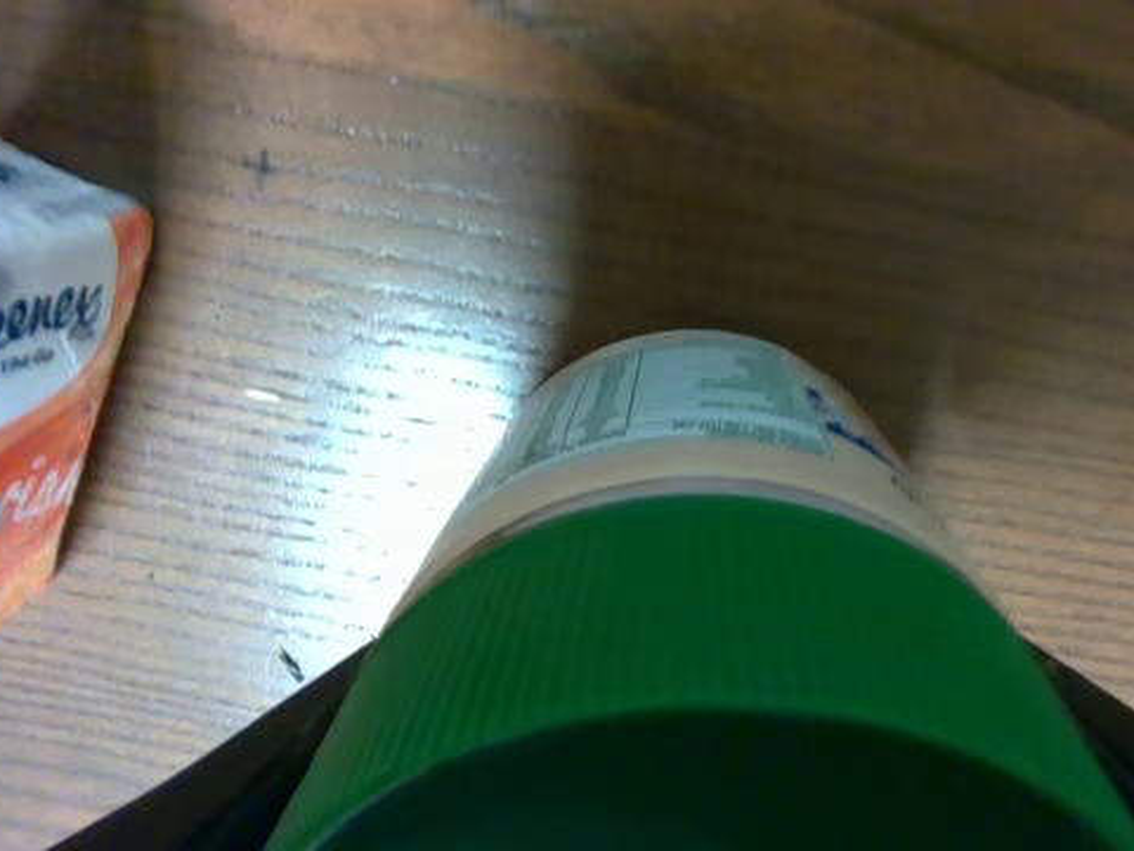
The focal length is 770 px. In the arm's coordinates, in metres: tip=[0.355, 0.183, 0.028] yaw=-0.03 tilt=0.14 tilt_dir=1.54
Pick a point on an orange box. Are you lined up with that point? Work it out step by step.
Orange box: at (38, 239)
Where the gripper would land: (675, 562)
Offset right in the picture ≈ -0.077 m
Offset up in the picture ≈ 0.055 m
Picture right, in the arm's axes = (cos(yaw), sin(yaw)) = (cos(-0.03), sin(-0.03)) = (1.000, -0.030)
Picture up, in the arm's axes = (-sin(yaw), cos(yaw)) = (0.030, 1.000)
Move = offset right · picture right + offset up · picture up = -0.077 · (1.000, -0.030) + 0.055 · (0.030, 1.000) = (-0.075, 0.057) m
Target = tip + move = (0.355, 0.183) + (-0.075, 0.057) = (0.280, 0.240) m
Distance to move = √((-0.075)² + 0.057²) = 0.094 m
Lined up (within 0.02 m)? 0.094 ≥ 0.02, so no
